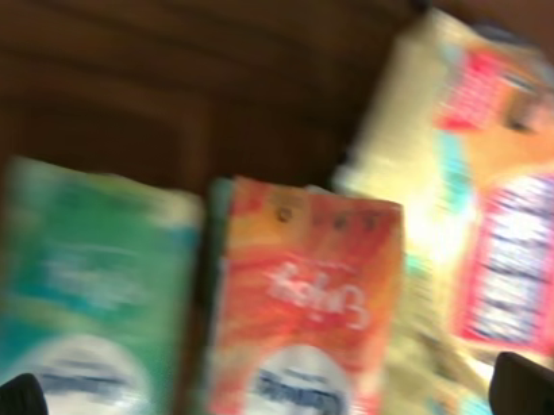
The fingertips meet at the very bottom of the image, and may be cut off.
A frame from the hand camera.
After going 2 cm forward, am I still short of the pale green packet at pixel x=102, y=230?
Yes.
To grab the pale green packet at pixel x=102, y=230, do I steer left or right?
Left.
